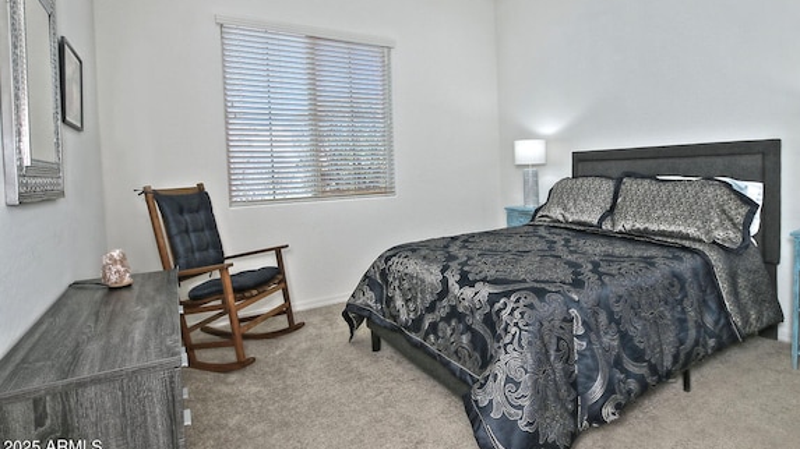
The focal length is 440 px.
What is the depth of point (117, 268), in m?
1.808
